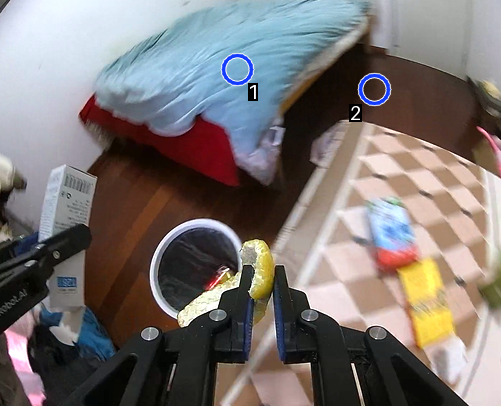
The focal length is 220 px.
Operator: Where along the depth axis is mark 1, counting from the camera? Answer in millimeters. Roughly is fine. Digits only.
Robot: 456
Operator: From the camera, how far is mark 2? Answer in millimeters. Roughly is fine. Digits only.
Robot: 1215
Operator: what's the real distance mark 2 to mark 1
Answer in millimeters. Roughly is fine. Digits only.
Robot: 1259
